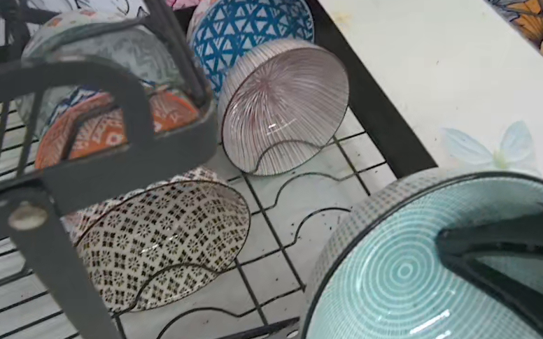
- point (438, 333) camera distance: 19.0 cm
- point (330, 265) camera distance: 14.0 cm
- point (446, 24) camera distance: 57.8 cm
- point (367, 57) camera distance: 53.0 cm
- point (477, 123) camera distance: 49.1 cm
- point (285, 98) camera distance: 43.1 cm
